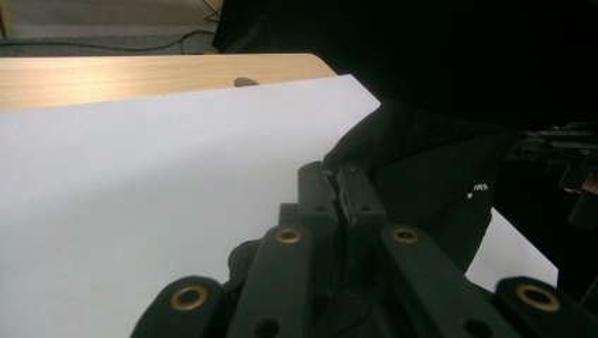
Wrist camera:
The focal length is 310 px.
Estimate the true distance between the spot at pixel (79, 252) and the spot at pixel (370, 166). Answer: Just about 21.0 cm.
Estimate the true distance between the spot at pixel (184, 120) and the spot at pixel (318, 65). Answer: Just about 37.7 cm.
Estimate the true distance between the spot at pixel (74, 257) and the spot at pixel (374, 148). Answer: Just about 21.7 cm.
Tell me: the spot at pixel (79, 252) or the spot at pixel (147, 30), which is nearer the camera? Answer: The spot at pixel (79, 252).
Where along the depth axis is the spot at pixel (74, 257), counting from the camera? Answer: That's 21.3 cm.
